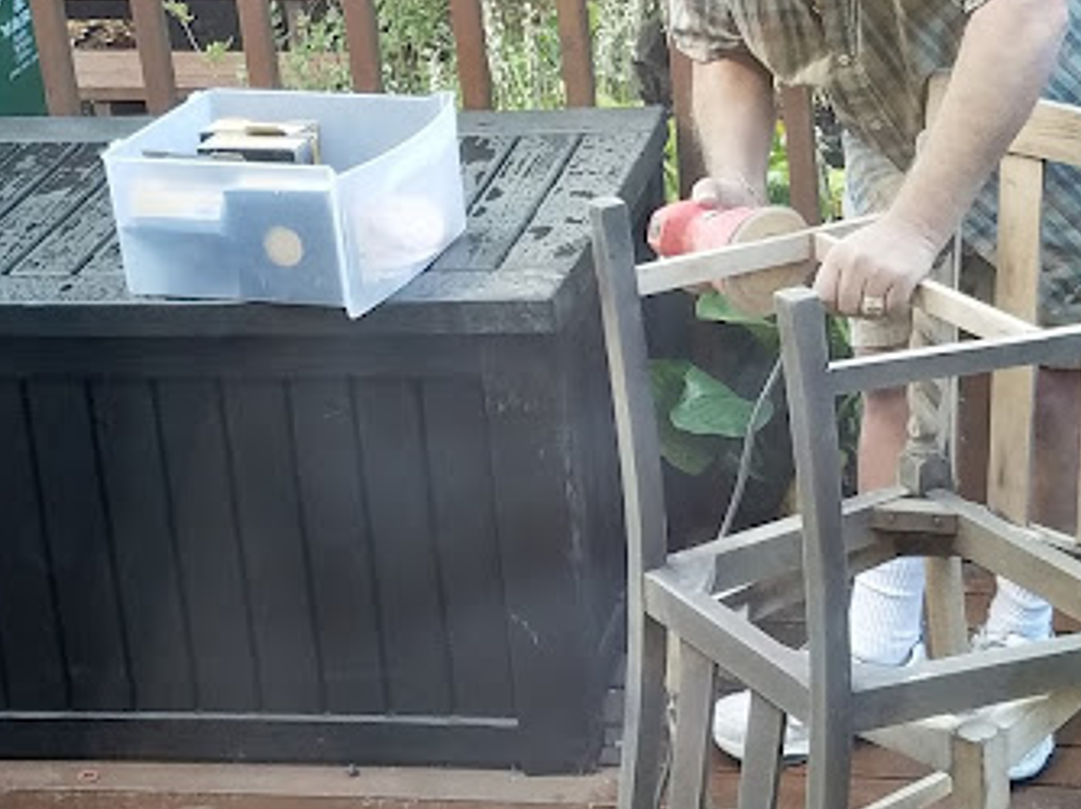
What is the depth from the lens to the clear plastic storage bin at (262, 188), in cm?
231.2
